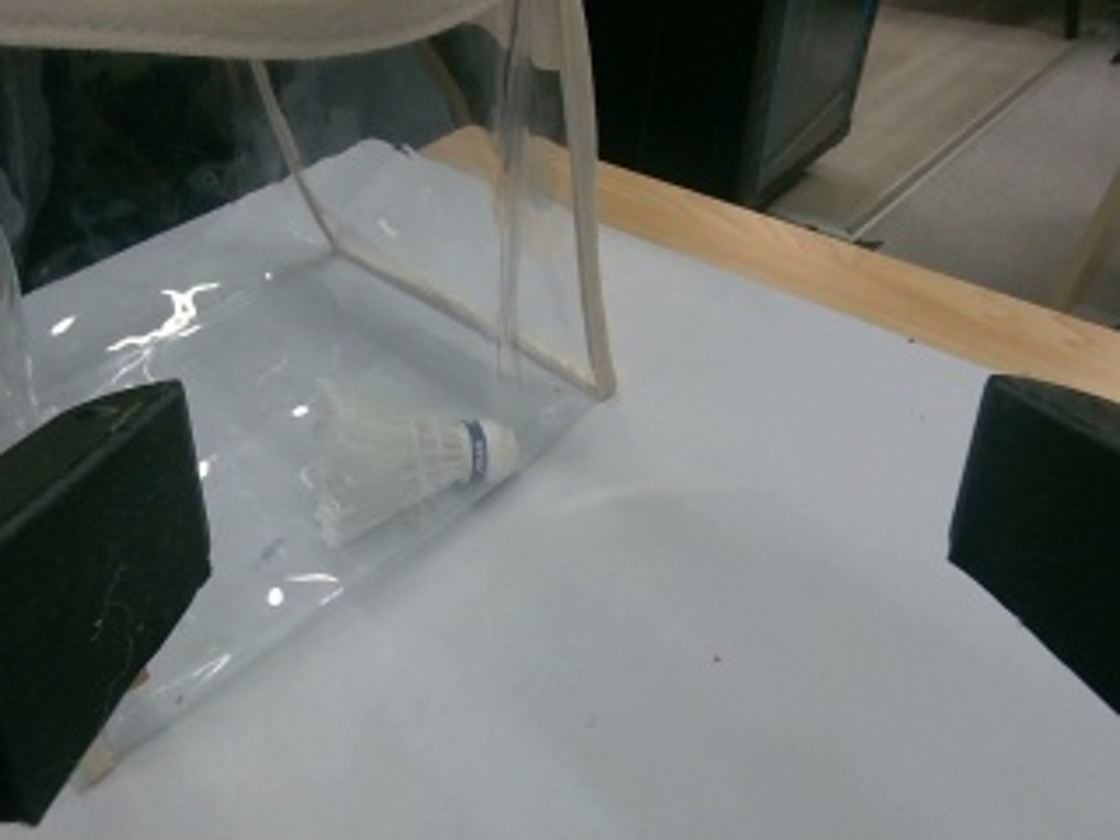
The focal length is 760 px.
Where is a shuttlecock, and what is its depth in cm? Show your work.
Pixel: (397, 453)
Endpoints: (317, 463), (509, 473)
Apparent size = √((509 − 317)² + (473 − 463)²) = 192 px
True size ≈ 8.4 cm
Depth = focal length × true size / apparent size = 760 × 8.4 / 192 = 33.2 cm
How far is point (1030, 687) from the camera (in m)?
0.238
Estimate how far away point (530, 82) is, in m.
0.260
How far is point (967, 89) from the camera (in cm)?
229.0
